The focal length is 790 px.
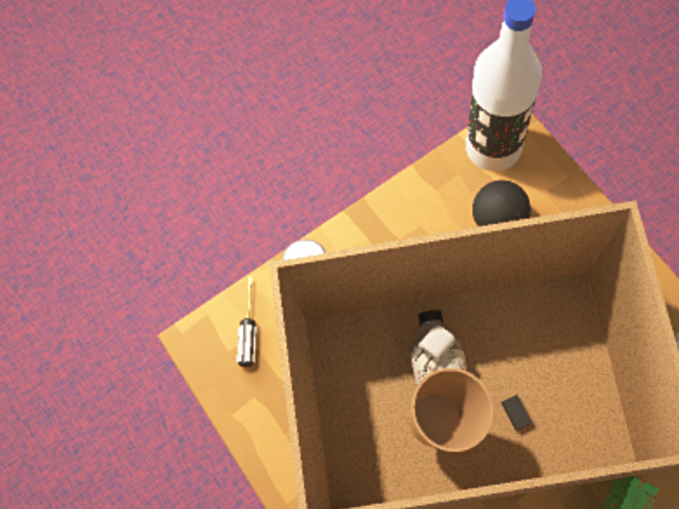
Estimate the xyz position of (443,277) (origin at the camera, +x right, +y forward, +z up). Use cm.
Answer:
(12.3, 93.0, -2.7)

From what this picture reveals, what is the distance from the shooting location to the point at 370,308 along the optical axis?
101.3cm

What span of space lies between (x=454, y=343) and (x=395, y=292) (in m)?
0.094

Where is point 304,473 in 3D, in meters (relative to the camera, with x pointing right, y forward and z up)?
(-0.033, 0.762, -0.211)

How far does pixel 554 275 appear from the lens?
99.1 cm

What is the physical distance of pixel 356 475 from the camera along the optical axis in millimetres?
950

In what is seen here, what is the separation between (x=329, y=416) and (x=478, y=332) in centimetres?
21.4

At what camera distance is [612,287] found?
0.908m

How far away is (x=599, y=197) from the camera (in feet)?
3.406

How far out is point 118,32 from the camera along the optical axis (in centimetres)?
211.3

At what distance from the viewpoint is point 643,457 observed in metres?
0.891

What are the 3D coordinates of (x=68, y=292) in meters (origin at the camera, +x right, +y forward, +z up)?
(-0.636, 1.886, -0.091)

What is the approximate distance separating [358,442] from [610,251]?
37.4cm

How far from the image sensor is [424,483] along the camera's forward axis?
93.9 cm

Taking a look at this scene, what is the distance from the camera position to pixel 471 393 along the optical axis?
85.7 centimetres
